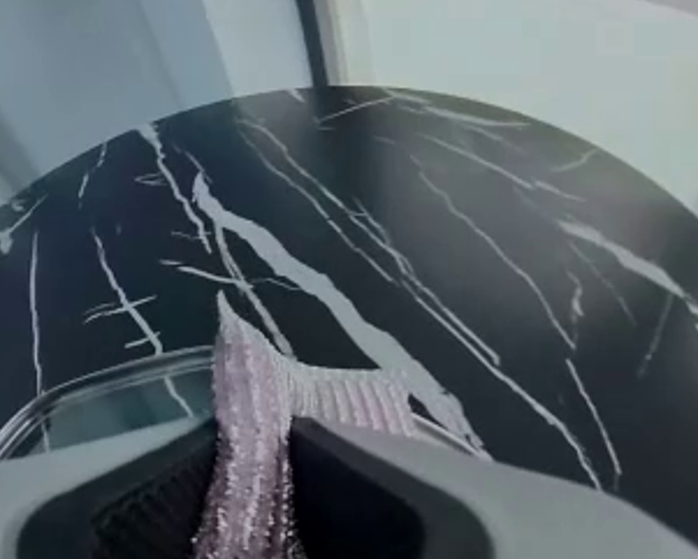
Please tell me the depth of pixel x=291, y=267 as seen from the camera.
207 mm
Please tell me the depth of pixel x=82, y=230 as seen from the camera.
250 mm
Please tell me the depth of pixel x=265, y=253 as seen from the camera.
215 mm
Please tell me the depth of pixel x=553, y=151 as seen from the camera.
254 mm
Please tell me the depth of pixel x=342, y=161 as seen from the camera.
269 mm
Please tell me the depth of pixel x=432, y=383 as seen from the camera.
160 mm
